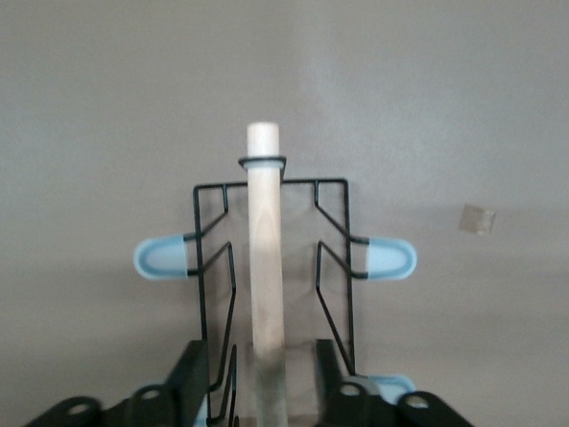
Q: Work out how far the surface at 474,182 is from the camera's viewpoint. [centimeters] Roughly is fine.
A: 32
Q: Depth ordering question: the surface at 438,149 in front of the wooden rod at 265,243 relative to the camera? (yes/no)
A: No
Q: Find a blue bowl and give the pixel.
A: Blue bowl not found
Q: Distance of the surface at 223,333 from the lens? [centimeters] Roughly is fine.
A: 33
